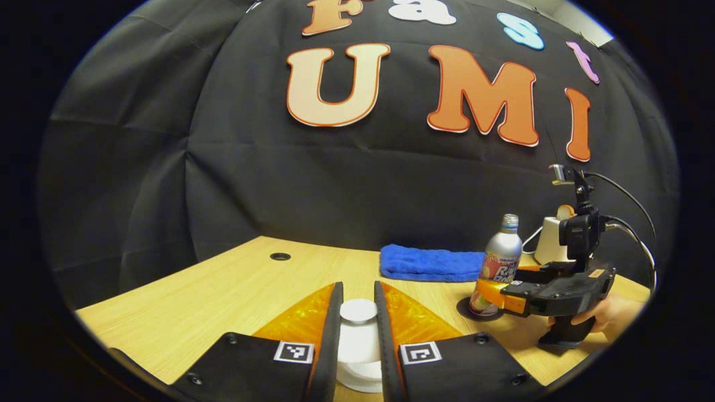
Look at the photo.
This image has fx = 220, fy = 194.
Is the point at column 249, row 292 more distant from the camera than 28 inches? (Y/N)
N
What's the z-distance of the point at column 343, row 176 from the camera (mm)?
606 millimetres
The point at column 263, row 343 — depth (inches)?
2.4 inches
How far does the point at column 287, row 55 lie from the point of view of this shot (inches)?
20.5 inches
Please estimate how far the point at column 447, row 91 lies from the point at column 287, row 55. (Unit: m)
0.516 metres
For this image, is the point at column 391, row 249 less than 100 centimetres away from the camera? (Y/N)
Y
